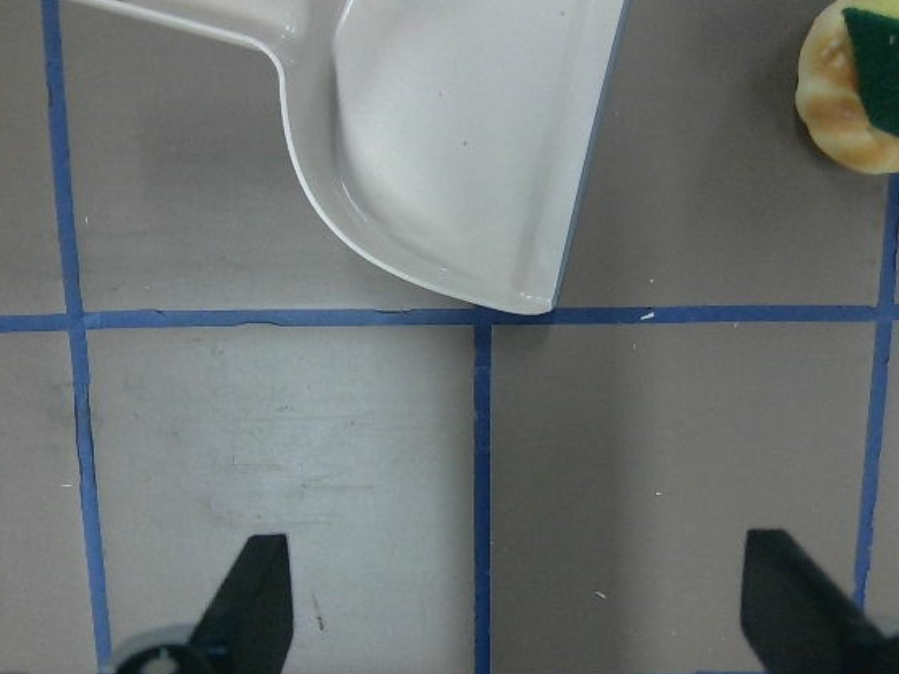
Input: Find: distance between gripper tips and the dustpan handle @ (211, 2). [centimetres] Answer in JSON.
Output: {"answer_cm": 31.1}
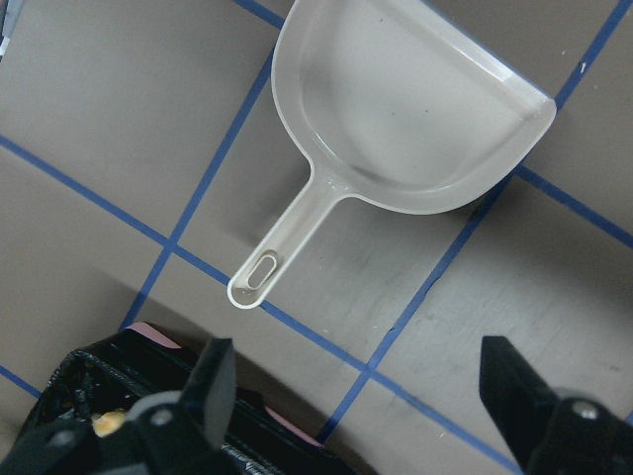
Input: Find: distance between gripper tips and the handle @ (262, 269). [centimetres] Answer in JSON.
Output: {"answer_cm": 23.4}
